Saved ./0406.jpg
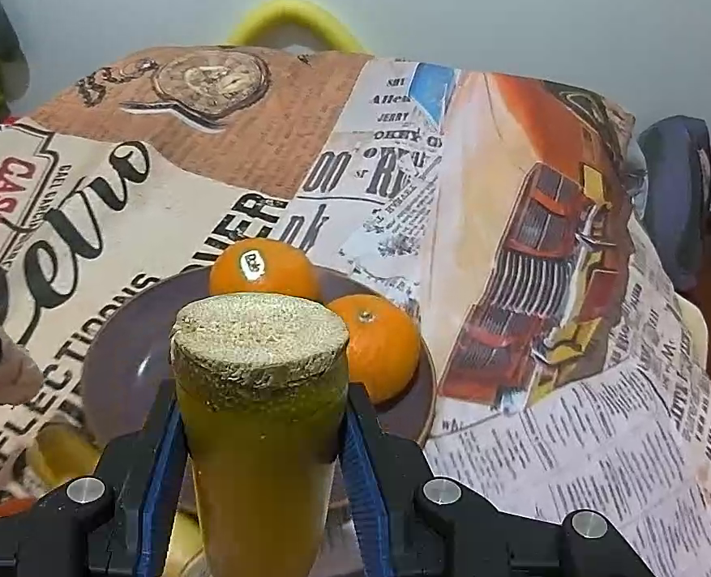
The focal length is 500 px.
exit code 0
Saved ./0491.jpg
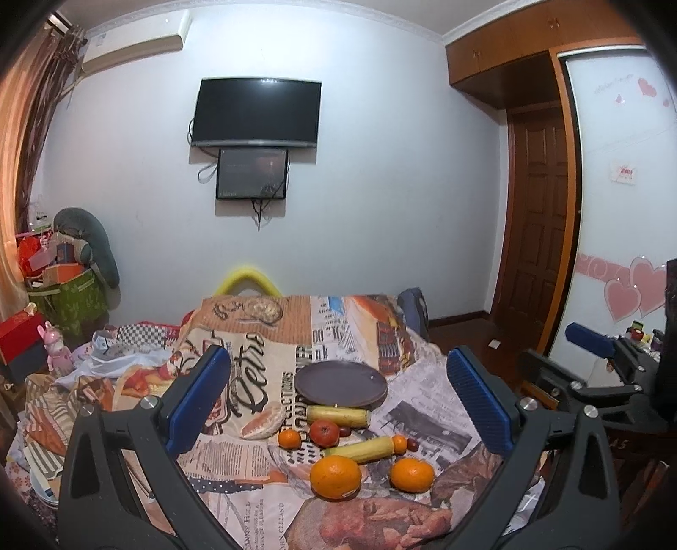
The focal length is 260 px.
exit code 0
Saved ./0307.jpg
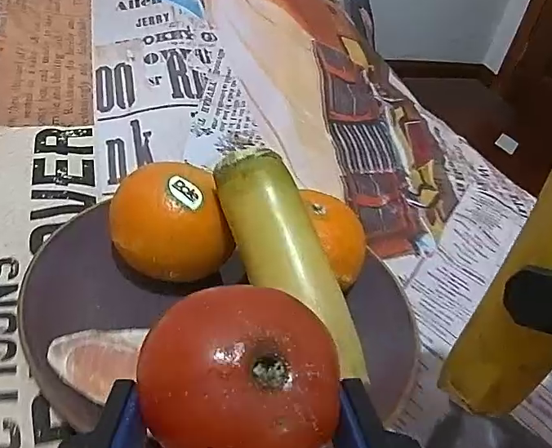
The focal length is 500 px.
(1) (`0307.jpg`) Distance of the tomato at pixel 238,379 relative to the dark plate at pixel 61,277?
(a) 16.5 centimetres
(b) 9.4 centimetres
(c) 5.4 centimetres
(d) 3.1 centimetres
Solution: (a)
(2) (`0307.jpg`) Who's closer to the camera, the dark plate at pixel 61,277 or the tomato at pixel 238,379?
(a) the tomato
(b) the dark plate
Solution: (a)
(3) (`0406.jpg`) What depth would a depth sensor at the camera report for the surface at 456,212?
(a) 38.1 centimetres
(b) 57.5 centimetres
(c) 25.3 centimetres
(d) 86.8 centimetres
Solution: (a)
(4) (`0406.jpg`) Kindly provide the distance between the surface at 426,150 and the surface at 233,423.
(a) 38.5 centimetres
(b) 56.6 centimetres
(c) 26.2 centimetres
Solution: (a)
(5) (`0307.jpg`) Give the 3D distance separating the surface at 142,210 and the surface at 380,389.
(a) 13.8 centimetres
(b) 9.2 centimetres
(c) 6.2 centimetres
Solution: (a)
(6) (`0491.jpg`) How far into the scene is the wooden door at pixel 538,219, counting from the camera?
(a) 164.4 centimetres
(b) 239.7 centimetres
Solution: (a)
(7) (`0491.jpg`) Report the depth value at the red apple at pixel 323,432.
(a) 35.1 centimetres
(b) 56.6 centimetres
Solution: (a)
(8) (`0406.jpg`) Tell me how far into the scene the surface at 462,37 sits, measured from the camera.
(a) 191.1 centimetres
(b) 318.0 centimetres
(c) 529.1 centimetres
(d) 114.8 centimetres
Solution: (d)
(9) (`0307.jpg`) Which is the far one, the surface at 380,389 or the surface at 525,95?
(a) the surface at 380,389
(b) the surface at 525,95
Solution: (b)
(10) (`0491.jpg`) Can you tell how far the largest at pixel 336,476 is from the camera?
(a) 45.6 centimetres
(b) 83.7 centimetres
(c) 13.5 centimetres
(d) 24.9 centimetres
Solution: (d)
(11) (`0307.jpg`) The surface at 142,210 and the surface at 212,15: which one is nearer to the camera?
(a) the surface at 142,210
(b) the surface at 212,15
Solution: (a)
